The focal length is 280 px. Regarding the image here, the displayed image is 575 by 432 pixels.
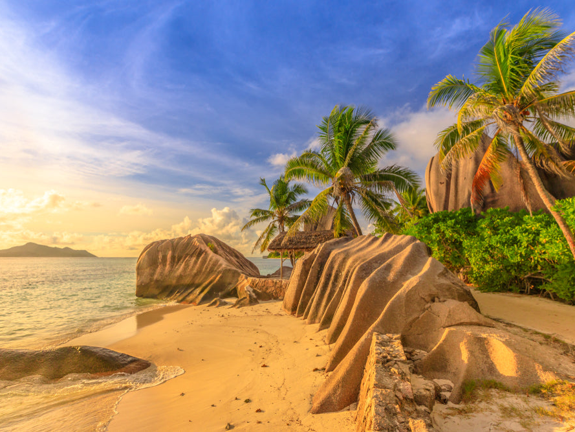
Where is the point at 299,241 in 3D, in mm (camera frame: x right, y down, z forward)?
(730, 1495, 16502)

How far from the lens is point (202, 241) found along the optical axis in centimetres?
1929

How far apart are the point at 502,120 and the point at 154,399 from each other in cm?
1200

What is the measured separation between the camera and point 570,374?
11.1 ft

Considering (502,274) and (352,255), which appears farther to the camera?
(502,274)

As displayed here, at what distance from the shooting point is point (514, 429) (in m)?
2.56

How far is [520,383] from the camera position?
10.6 feet

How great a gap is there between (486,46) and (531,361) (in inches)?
453

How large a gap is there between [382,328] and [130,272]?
58.2 m

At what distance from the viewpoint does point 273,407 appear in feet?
13.2

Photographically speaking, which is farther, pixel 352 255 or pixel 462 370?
pixel 352 255

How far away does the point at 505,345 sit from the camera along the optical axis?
11.7 feet

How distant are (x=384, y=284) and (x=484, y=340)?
1758mm

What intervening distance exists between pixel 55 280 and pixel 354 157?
3640 cm

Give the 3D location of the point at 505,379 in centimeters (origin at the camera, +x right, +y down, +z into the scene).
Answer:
(264, 198, 330)

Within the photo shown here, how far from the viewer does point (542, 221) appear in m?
7.81

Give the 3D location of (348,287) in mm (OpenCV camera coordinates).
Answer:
(1365, 1564, 6094)

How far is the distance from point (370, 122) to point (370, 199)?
404 cm

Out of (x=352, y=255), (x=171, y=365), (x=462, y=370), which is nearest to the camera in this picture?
(x=462, y=370)

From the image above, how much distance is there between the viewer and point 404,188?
14820 mm

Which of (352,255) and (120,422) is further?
(352,255)

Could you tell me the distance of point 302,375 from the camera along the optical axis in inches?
189

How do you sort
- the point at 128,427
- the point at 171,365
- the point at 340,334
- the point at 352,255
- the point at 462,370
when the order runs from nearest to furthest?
the point at 462,370, the point at 128,427, the point at 340,334, the point at 171,365, the point at 352,255
